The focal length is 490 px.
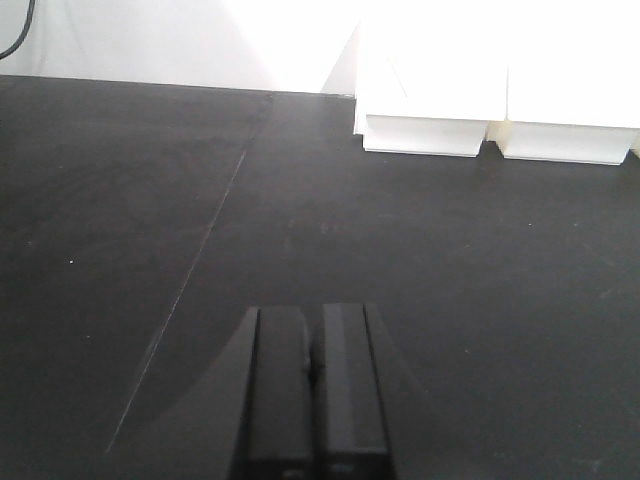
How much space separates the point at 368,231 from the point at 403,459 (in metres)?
0.360

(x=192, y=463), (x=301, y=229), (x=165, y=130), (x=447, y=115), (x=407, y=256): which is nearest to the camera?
(x=192, y=463)

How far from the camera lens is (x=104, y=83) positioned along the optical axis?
2.432 feet

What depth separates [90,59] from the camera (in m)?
0.750

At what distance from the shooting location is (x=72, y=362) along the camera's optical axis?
0.296 meters

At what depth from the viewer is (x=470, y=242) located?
41.6 cm

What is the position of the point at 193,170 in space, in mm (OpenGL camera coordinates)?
(-121, 48, -512)

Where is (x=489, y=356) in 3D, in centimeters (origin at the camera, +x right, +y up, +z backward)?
(11.3, -8.8, -30.9)

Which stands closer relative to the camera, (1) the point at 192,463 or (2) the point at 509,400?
(1) the point at 192,463

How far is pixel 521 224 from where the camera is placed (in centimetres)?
44.2

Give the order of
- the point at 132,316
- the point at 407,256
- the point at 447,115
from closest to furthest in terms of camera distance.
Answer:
the point at 132,316 → the point at 407,256 → the point at 447,115

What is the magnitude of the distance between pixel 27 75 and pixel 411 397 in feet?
2.805

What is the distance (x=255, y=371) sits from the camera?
0.090m

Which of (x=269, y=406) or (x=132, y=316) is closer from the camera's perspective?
(x=269, y=406)

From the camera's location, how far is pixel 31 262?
37.5 centimetres

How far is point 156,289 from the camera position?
1.158ft

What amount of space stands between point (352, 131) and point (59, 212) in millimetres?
345

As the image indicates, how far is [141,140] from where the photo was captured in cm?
57.3

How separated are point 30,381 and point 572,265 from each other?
0.388 meters

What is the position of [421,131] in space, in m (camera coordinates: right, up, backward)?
(0.124, 0.095, -0.545)

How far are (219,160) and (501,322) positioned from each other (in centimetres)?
33.1

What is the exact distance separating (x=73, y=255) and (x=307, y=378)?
1.136 feet
